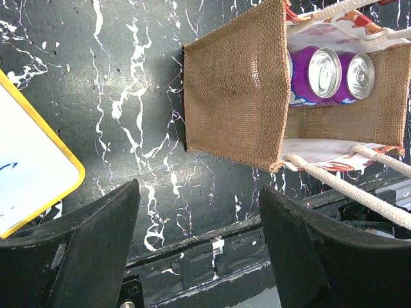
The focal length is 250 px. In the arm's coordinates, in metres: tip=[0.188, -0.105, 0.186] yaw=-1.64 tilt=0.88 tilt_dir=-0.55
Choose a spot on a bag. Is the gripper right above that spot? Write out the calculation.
Bag: pixel (239, 96)
Where the gripper would land: (129, 156)
Offset right in the image ≈ 0.080 m
Offset up in the image ≈ 0.064 m
Image right, in the arm's axes = (cos(yaw), sin(yaw)) = (cos(-1.64), sin(-1.64)) = (-0.069, -0.998)
Image up, in the arm's axes = (-sin(yaw), cos(yaw)) = (0.998, -0.069)
Move = offset right × image right + offset up × image up = 0.080 × (-0.069, -0.998) + 0.064 × (0.998, -0.069) = (0.058, -0.084) m
New position = tip + move = (0.188, -0.105) + (0.058, -0.084) = (0.246, -0.189) m
Distance to move = √(0.058² + (-0.084)²) = 0.102 m
Lined up (within 0.02 m)? 0.102 ≥ 0.02, so no
